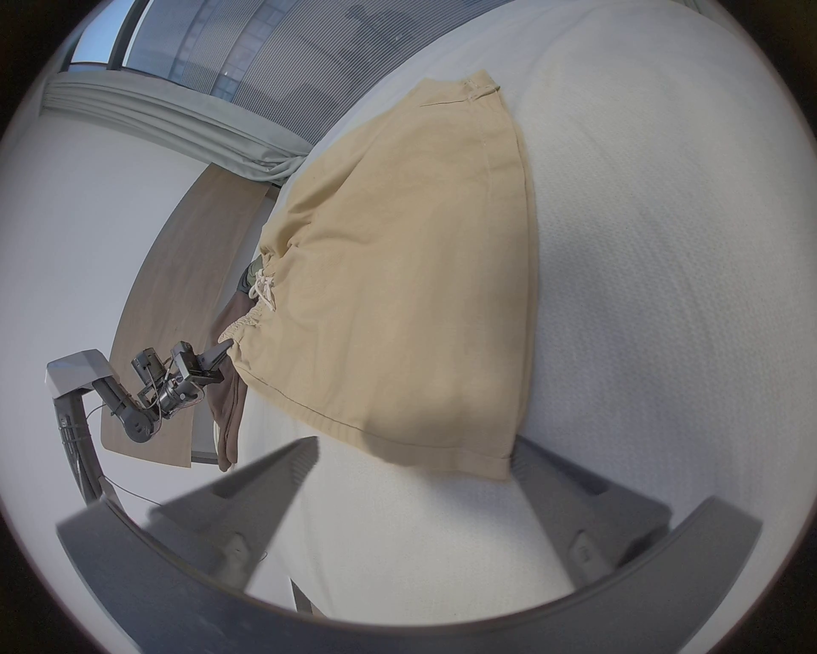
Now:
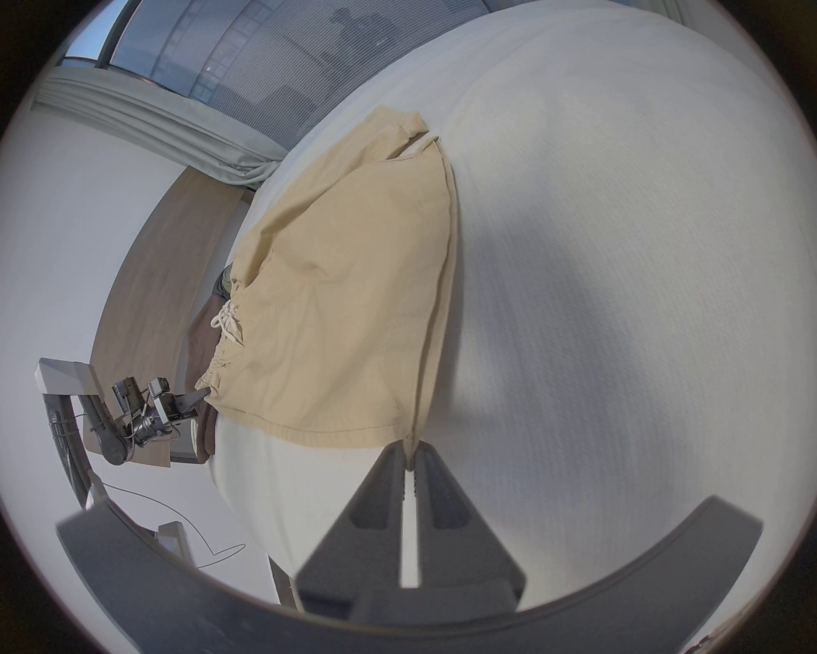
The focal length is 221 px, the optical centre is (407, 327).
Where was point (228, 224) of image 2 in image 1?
[253, 220]
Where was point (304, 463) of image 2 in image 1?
[358, 515]
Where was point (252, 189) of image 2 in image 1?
[277, 185]
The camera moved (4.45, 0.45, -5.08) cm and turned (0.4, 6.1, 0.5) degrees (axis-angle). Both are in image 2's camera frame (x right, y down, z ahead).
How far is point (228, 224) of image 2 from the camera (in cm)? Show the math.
In image 1: (253, 220)
Lens distortion: too large to triangulate
Depth: about 90.3 cm
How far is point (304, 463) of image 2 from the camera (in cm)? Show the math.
In image 1: (358, 515)
Lens distortion: too large to triangulate
Depth: about 15.4 cm
